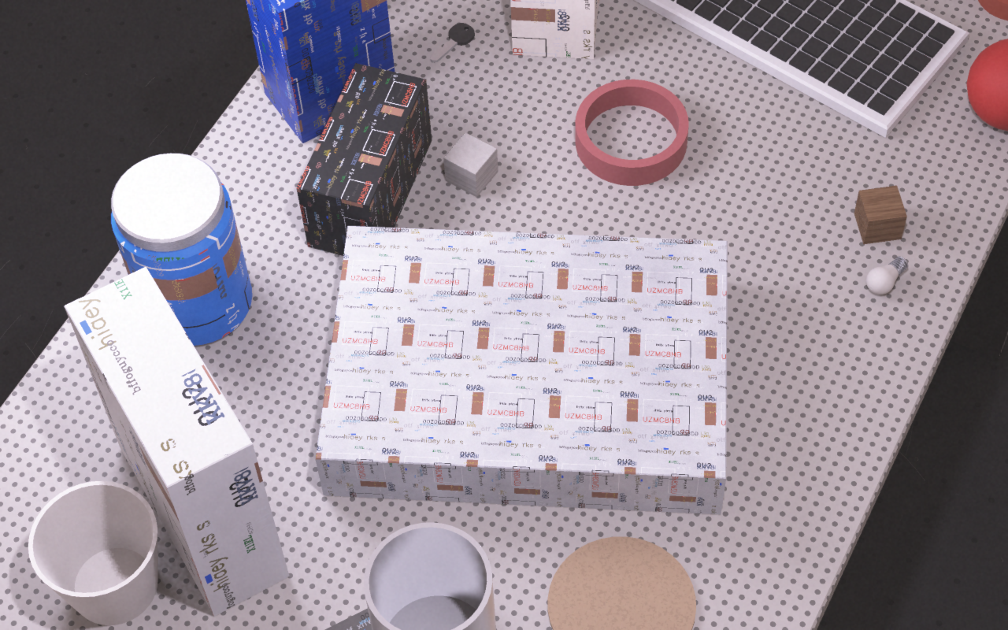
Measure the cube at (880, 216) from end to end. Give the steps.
Physical size: about 4.1 cm
Endpoints: (877, 188), (884, 241)
Apparent size = sqrt((884 - 877)^2 + (241 - 188)^2) = 53 px
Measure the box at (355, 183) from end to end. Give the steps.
Physical size: about 15.2 cm
Endpoints: (326, 251), (403, 74)
Apparent size = sqrt((403 - 326)^2 + (251 - 74)^2) = 193 px
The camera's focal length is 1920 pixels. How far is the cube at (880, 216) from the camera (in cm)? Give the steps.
Distance = focal length * physical size / apparent size = 1920 * 4.1 / 53 = 148.5 cm
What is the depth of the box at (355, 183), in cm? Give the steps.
Distance = focal length * physical size / apparent size = 1920 * 15.2 / 193 = 151.2 cm
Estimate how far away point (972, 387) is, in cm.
227.3
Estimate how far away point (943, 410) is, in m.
2.257
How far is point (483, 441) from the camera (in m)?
1.358
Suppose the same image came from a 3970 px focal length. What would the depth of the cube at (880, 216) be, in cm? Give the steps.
Distance = focal length * physical size / apparent size = 3970 * 4.1 / 53 = 307.1 cm
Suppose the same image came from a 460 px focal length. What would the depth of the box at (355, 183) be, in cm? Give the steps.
Distance = focal length * physical size / apparent size = 460 * 15.2 / 193 = 36.2 cm
